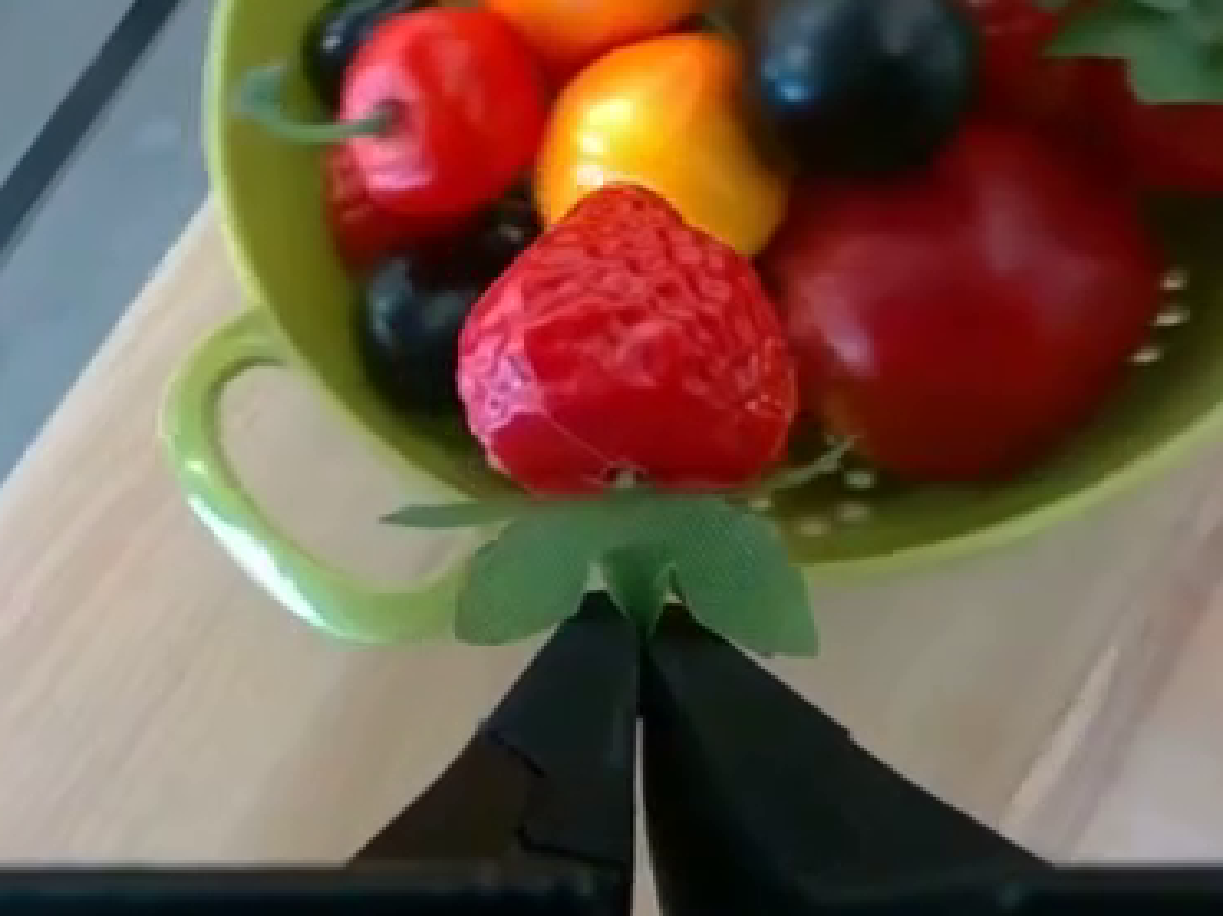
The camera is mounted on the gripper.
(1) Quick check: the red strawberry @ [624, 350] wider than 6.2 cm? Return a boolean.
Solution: false
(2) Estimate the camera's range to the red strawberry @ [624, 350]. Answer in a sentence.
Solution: The distance between the lens and the red strawberry @ [624, 350] is 9.4 cm.
